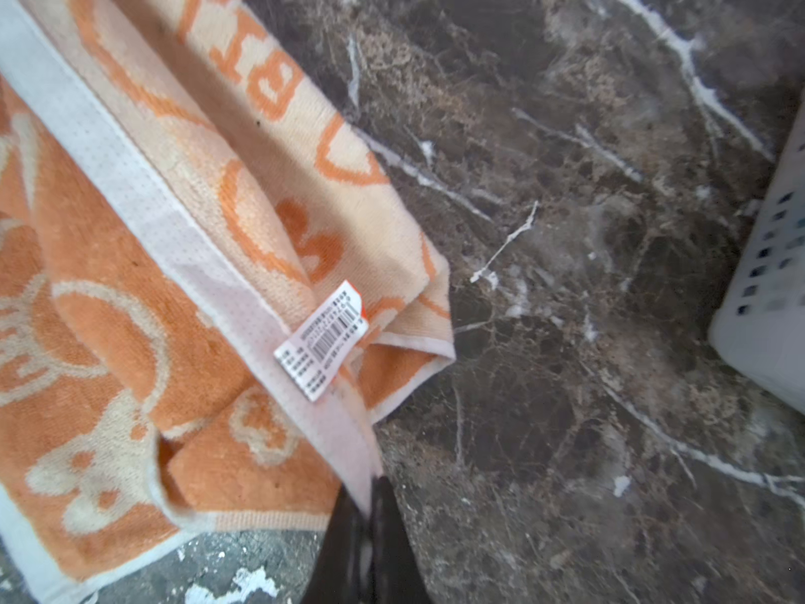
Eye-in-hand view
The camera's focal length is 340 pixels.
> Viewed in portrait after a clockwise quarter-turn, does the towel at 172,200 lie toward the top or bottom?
top
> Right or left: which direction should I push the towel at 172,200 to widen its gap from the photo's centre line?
left
